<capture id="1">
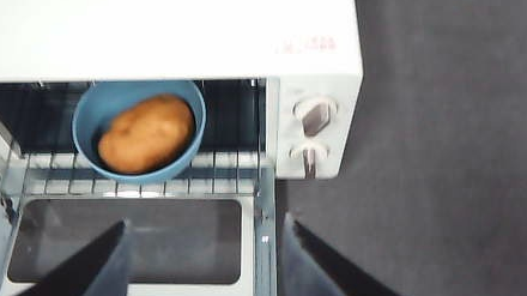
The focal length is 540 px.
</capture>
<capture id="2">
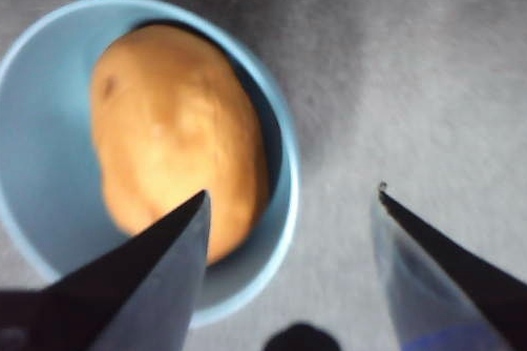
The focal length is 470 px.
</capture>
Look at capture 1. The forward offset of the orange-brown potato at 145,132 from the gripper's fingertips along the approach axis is 32.8 centimetres.
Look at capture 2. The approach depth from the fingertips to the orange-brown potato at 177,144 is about 3.3 centimetres.
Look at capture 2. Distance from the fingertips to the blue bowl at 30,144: 11.9 centimetres.
